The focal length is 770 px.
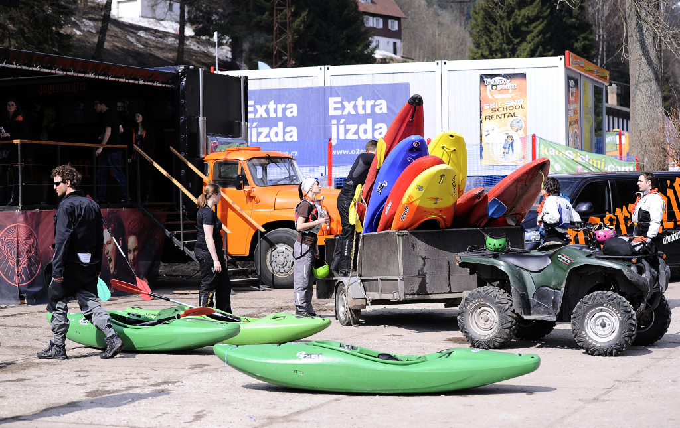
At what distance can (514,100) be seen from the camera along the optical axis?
81.2 feet

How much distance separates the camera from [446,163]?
31.4ft

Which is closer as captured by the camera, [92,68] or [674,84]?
[92,68]

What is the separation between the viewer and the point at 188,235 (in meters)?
15.0

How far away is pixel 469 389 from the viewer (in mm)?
5934

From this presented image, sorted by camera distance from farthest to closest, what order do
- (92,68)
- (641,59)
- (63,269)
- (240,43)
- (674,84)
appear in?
(674,84)
(240,43)
(641,59)
(92,68)
(63,269)

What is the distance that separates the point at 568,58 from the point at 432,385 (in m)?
20.2

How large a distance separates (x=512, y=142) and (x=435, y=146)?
15946mm

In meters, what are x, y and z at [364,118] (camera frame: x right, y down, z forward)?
(0.78, -3.09, 25.03)

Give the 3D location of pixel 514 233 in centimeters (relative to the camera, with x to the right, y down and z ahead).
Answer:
(206, 23, 911)

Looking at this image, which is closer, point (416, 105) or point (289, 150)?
point (416, 105)

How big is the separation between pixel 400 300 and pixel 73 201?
3.63 m

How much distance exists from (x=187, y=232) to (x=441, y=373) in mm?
9331

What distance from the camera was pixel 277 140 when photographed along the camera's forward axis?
25.8 meters

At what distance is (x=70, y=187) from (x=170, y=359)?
6.40ft

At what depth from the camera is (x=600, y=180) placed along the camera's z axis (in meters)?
12.9

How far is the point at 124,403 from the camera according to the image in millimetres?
5547

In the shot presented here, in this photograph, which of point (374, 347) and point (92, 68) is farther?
point (92, 68)

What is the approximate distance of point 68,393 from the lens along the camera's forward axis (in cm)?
591

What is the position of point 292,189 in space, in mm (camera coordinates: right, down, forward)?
(-874, -452, 14242)

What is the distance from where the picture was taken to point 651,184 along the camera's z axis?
1031 cm

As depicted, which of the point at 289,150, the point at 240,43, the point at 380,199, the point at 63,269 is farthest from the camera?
the point at 240,43

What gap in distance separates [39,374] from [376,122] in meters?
19.1
